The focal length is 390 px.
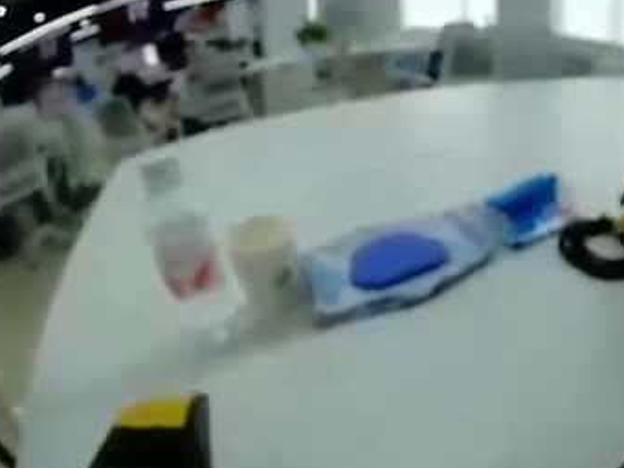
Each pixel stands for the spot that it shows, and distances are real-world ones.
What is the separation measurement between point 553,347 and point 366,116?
863 millimetres

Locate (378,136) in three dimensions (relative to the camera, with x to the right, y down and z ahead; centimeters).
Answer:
(14.1, -21.4, 83.4)

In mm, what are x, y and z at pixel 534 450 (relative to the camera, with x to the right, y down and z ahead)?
(136, 147, 198)

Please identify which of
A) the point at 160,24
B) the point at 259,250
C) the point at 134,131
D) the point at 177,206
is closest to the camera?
the point at 177,206

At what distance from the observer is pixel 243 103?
10.242 feet

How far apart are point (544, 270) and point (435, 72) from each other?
258.5cm

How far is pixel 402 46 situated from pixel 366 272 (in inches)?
122.73

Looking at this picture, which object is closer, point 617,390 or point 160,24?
point 617,390

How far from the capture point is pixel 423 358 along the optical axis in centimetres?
29.6

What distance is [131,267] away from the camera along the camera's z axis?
519 millimetres

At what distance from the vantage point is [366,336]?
333 mm

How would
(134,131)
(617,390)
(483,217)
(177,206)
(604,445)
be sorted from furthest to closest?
(134,131), (483,217), (177,206), (617,390), (604,445)

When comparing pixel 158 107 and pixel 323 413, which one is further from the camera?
pixel 158 107

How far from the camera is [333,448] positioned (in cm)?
24.3

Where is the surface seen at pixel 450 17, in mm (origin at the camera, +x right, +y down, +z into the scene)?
(1274, -2250, 3396)

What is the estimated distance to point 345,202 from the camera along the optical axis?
1.863 ft

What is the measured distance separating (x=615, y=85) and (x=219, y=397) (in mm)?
1946

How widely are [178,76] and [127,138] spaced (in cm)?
96.4

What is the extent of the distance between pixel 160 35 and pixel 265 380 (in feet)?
10.831

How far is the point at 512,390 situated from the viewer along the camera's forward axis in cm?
24.6

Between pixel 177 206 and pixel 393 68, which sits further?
pixel 393 68

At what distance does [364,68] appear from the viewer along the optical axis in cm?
302.3

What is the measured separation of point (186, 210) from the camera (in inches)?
12.48
